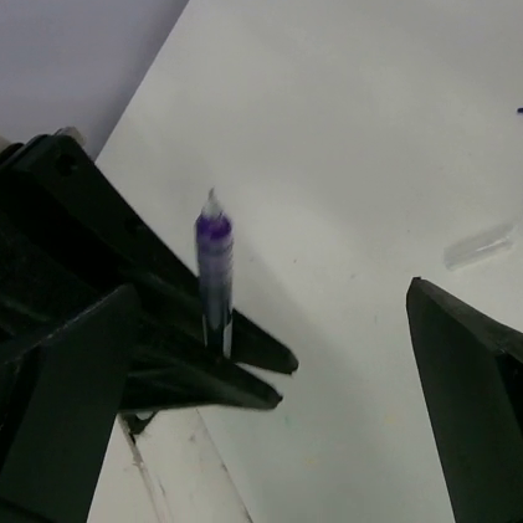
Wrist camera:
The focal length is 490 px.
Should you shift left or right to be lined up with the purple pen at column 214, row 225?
Left.
